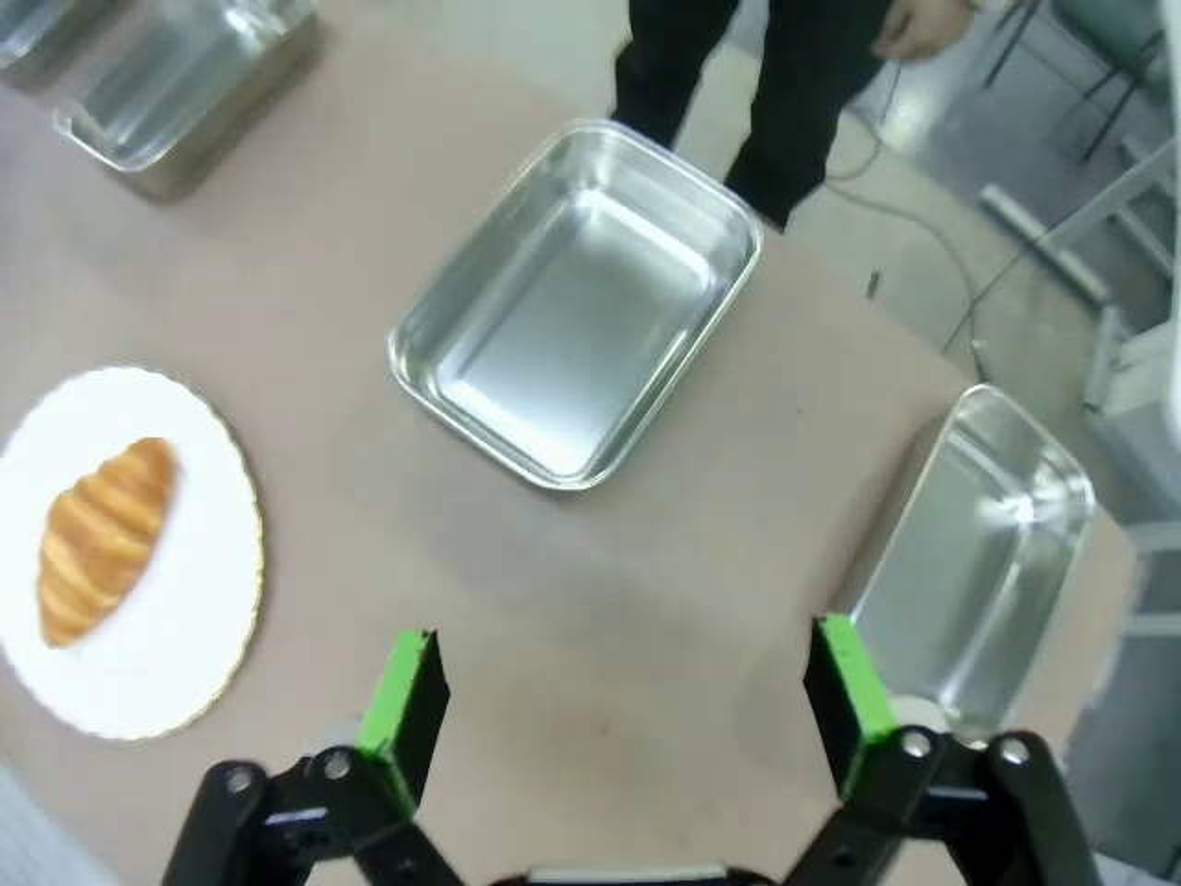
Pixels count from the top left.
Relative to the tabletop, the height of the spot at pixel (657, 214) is 1.7cm.
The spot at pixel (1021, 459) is 2.8cm above the tabletop.
